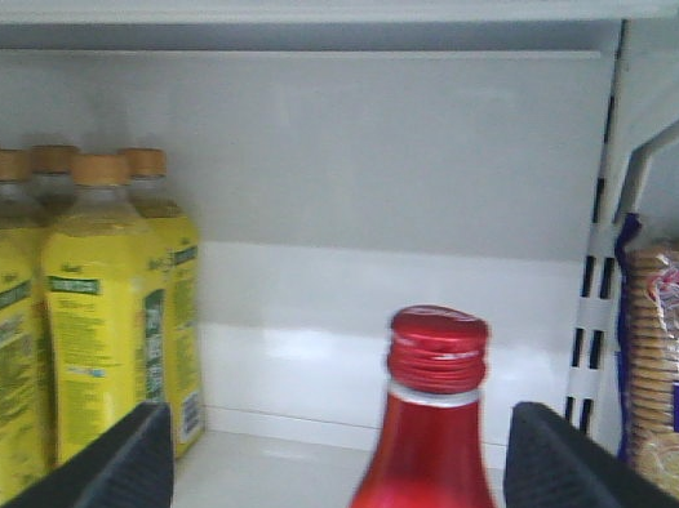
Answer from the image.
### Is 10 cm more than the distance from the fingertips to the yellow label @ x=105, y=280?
No.

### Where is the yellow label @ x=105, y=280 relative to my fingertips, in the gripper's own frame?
The gripper should go 12.4 cm to the left, 4.8 cm down and 22.5 cm forward.

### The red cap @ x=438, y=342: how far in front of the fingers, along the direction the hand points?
4.4 cm ahead.

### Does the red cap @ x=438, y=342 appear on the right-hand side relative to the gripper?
Yes.

